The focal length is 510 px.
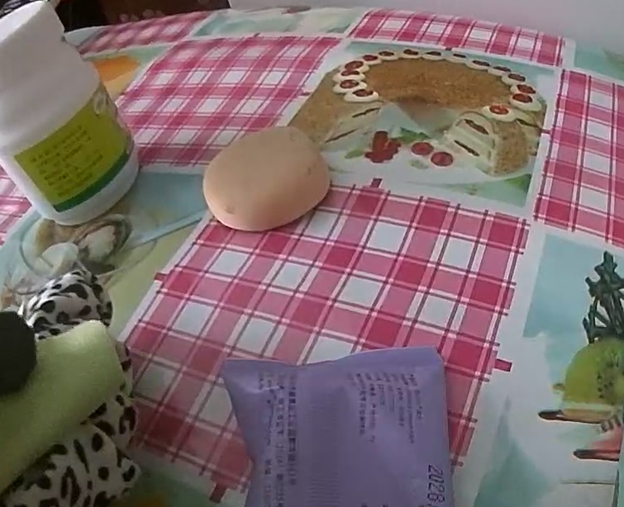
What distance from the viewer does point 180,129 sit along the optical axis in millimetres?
254

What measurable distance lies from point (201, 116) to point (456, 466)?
21.2 cm

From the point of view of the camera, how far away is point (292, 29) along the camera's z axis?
300 millimetres

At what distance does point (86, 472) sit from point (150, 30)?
1.147 feet

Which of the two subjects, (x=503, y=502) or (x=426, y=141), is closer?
(x=503, y=502)

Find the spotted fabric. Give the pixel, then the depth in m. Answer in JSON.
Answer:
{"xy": [74, 478], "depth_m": 0.100}

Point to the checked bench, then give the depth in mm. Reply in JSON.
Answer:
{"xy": [339, 255], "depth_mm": 176}

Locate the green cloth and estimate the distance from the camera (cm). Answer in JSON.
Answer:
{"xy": [8, 428], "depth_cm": 9.3}

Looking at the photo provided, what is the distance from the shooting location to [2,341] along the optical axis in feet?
0.31

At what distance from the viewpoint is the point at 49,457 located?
0.323 ft

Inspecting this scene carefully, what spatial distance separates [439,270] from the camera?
0.536 ft

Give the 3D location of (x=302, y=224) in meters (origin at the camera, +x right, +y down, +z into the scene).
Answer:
(-0.003, -0.011, 0.190)

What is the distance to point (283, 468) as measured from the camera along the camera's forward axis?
106 millimetres

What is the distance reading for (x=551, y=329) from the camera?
0.14m

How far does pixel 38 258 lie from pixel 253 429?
0.521 ft

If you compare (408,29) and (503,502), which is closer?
(503,502)

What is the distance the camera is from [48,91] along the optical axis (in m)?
0.17

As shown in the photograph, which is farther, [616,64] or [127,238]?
[616,64]

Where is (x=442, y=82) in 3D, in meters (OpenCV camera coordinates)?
(0.061, -0.087, 0.235)

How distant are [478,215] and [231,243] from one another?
0.09 meters
